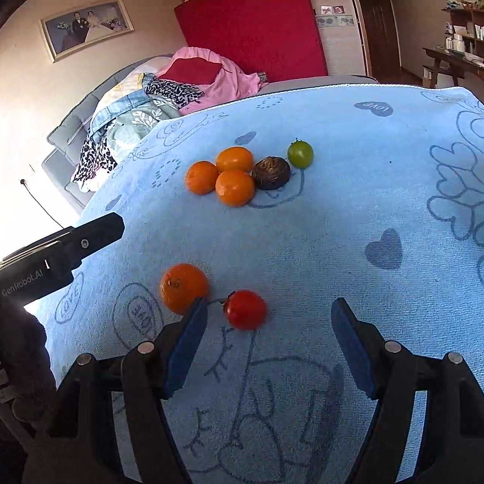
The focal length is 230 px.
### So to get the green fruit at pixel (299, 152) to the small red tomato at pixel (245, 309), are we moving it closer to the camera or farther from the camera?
closer

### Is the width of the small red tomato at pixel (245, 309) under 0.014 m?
no

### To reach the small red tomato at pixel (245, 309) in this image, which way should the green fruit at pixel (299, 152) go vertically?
down

